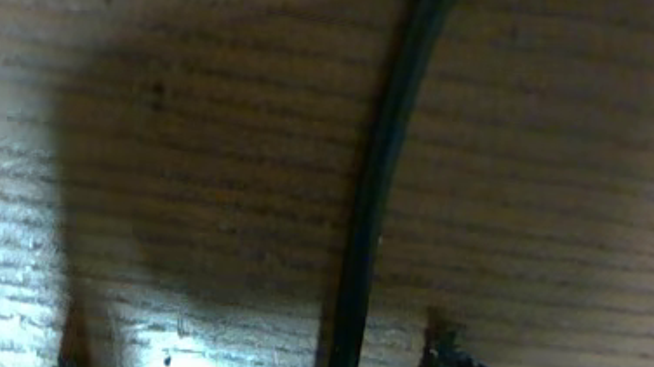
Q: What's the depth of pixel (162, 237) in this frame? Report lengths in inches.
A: 3.3 in from the camera.
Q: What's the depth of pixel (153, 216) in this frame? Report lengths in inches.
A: 3.3 in from the camera.
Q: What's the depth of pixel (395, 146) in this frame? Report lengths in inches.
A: 3.4 in from the camera.
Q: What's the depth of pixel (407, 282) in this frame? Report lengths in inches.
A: 3.7 in from the camera.
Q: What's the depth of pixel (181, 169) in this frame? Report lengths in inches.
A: 3.2 in from the camera.
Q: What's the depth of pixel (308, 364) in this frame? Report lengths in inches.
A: 3.7 in from the camera.
